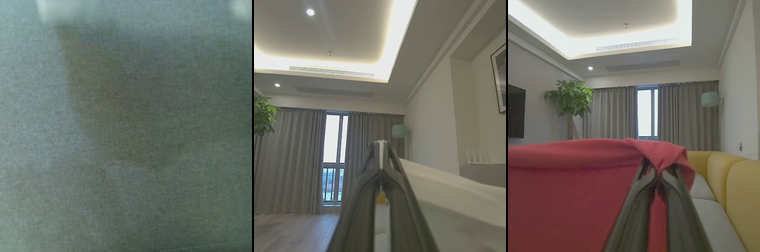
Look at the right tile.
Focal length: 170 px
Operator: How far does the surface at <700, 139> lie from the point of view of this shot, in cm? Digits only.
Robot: 326.0
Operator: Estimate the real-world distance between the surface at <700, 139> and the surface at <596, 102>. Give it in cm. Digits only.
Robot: 237.9
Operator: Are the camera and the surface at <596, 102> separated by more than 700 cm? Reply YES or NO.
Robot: NO
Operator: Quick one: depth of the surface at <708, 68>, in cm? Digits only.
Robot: 334.5
